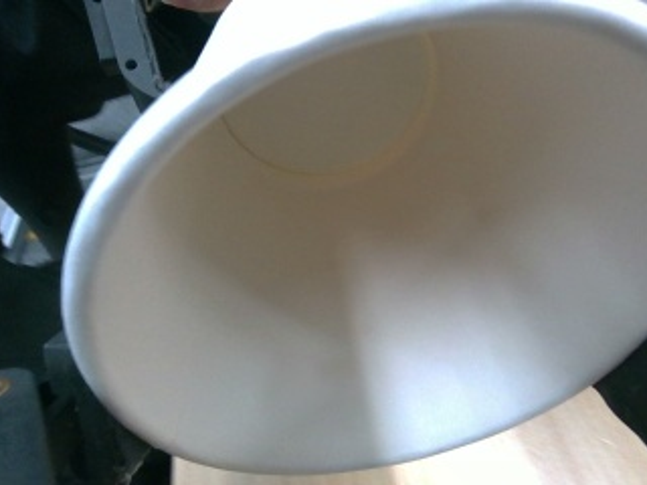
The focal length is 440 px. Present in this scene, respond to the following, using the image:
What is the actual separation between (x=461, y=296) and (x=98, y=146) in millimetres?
1402

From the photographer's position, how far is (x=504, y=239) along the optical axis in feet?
0.276

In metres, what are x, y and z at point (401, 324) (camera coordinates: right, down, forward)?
(0.016, 0.017, 0.090)

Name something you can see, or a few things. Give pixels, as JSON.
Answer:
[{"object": "cup", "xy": [395, 265]}]

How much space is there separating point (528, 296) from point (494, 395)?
0.020 m

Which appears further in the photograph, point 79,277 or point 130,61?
point 130,61

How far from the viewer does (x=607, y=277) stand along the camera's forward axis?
69 mm

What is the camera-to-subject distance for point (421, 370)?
8.6cm

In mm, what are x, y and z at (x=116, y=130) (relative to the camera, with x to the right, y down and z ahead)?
(-644, -350, 1399)

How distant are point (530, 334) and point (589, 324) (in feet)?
0.035

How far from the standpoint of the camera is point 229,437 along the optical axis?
73 mm

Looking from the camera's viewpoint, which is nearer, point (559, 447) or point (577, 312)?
point (577, 312)

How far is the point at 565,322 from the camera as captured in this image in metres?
0.075

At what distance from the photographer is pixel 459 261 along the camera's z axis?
9.0 centimetres

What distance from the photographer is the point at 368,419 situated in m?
0.085

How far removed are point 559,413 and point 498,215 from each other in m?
0.154

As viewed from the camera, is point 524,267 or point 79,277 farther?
point 524,267

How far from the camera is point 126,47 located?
116 mm
